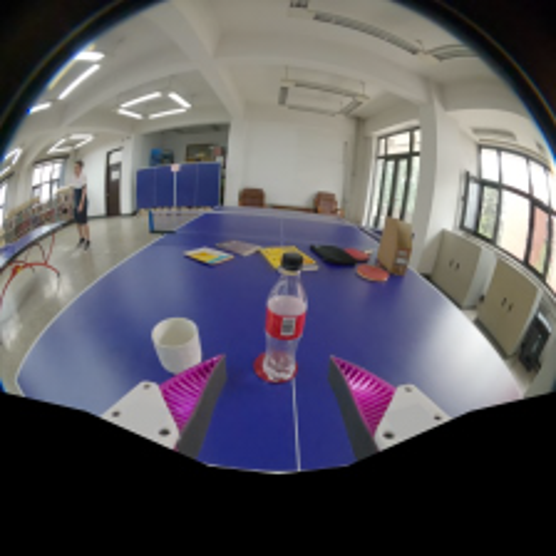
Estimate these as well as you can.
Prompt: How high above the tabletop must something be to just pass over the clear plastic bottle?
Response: 24.0 cm.

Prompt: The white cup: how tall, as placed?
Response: 9.1 cm.

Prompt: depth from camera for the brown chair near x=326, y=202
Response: 597.0 cm.

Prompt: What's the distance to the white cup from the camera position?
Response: 32.7 cm.

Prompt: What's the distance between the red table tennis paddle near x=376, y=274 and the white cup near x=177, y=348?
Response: 87.3 cm.

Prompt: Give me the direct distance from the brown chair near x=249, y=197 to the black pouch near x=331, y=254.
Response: 518.2 cm.

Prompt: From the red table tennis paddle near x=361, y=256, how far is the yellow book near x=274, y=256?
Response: 49.3 cm.

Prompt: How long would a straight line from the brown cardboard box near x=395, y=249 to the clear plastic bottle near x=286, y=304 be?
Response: 84.3 cm.

